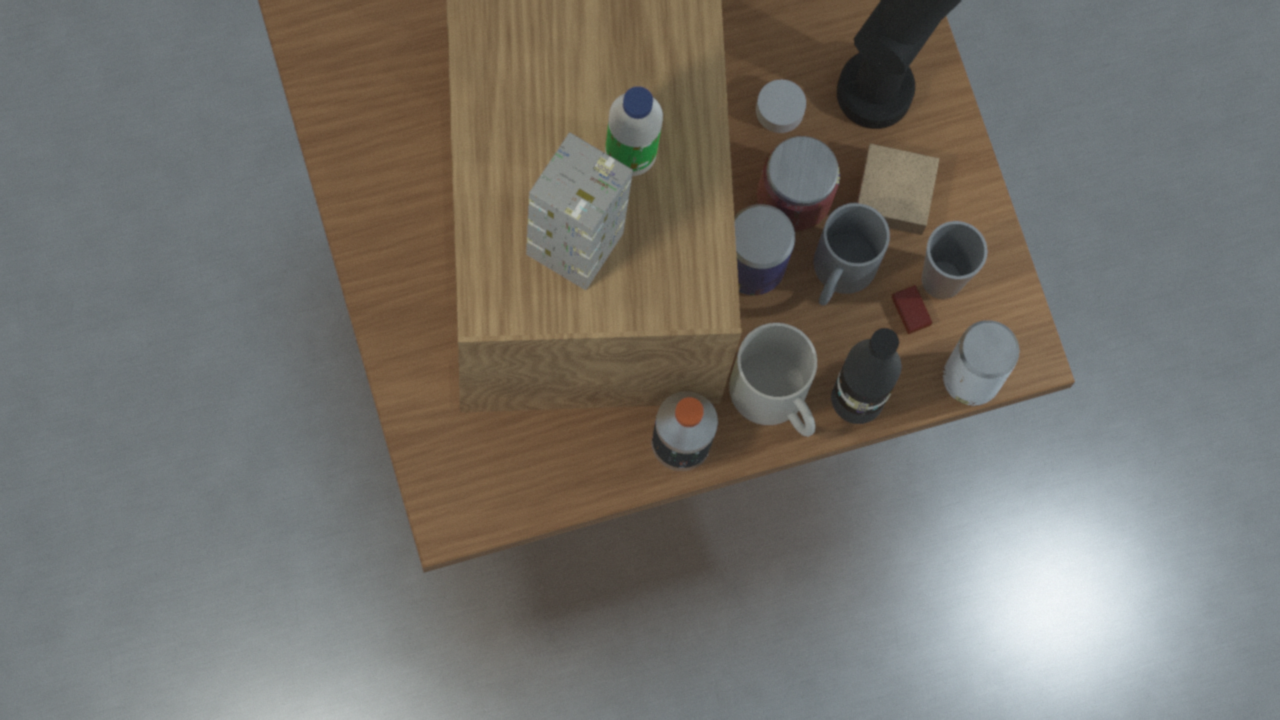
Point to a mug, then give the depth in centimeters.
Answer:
(850, 249), 336.7 centimeters

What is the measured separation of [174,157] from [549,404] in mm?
963

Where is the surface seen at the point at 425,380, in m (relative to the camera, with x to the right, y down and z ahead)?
(-0.238, 0.023, 3.304)

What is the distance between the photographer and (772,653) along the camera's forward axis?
3880 millimetres

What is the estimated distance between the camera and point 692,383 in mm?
3224

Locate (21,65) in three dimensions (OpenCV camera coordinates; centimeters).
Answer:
(-84.0, -40.0, 404.2)

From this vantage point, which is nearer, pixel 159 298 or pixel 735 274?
pixel 735 274

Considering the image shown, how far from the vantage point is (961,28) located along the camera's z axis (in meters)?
4.130

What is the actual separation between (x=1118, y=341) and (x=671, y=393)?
0.977m

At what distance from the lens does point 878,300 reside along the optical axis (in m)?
3.357

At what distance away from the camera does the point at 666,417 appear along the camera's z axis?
3193 mm

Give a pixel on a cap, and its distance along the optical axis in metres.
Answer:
(780, 106), 3.384 metres

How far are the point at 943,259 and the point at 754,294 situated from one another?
0.719 ft

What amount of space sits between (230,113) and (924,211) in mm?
1128

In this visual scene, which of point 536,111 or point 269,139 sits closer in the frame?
point 536,111

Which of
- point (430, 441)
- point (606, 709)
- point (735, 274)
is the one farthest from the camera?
point (606, 709)

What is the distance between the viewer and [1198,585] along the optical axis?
3934 millimetres

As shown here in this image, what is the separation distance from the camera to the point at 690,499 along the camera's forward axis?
3.929m

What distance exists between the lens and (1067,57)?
4126 millimetres
